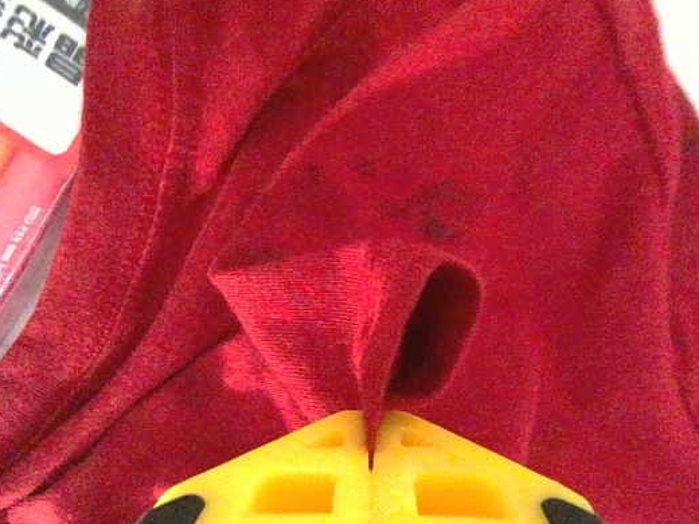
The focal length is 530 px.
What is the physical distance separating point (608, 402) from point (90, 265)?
0.494ft

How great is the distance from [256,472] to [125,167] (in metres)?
0.086

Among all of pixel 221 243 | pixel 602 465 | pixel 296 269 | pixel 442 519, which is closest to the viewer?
pixel 442 519

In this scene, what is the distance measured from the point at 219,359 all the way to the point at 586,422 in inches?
4.38

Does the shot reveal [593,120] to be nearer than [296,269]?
No

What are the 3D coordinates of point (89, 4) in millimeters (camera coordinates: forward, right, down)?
(120, -58, -57)

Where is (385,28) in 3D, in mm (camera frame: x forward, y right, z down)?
(135, 9, -59)

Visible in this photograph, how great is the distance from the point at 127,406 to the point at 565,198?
133 millimetres

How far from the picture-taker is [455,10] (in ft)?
0.440

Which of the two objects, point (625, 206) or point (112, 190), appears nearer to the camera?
point (112, 190)

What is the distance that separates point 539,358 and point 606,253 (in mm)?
36

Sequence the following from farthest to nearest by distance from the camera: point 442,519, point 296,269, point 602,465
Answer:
1. point 602,465
2. point 296,269
3. point 442,519

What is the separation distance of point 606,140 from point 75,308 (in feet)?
0.488

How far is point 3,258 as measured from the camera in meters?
0.129

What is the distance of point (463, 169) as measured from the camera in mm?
140

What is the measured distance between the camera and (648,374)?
154 mm

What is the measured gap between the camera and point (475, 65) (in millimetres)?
132

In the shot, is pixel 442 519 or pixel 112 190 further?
pixel 112 190

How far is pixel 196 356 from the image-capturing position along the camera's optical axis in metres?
0.142

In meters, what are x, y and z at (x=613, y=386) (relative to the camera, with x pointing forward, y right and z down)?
(0.155, 0.080, 0.038)

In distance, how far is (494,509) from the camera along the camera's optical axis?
0.065m

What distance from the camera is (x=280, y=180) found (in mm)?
129

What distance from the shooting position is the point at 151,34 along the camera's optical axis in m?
0.120
